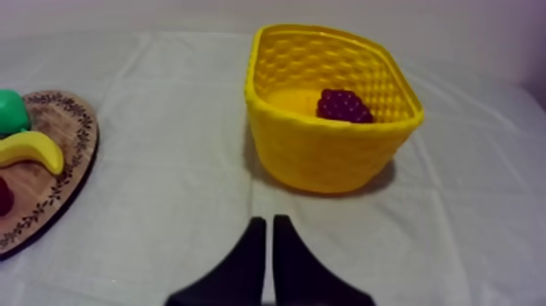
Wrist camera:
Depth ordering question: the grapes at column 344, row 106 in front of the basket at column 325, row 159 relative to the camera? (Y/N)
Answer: N.
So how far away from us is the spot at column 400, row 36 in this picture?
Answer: The camera is 0.603m from the spot at column 400, row 36.
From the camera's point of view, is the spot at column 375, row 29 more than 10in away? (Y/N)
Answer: Y.
